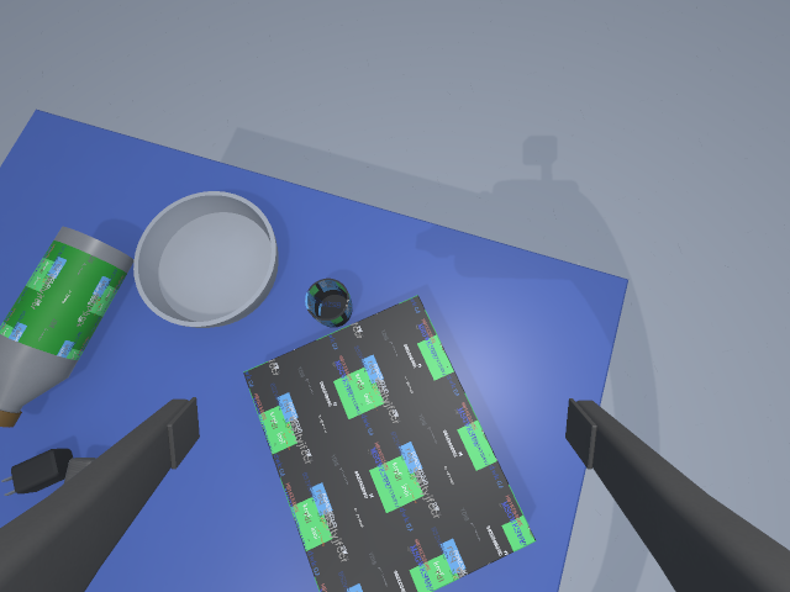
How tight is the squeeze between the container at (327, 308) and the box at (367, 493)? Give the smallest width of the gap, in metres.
0.01
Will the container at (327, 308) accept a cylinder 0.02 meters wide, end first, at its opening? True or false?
true
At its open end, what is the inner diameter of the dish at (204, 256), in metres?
0.13
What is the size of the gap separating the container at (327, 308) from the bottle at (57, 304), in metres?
0.18
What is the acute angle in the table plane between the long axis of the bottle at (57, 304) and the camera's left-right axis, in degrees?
68
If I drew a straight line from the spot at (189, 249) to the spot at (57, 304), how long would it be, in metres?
0.13
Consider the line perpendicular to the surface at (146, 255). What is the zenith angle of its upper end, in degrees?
80
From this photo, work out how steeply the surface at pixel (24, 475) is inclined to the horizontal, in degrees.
0
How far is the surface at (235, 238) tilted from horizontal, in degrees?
0
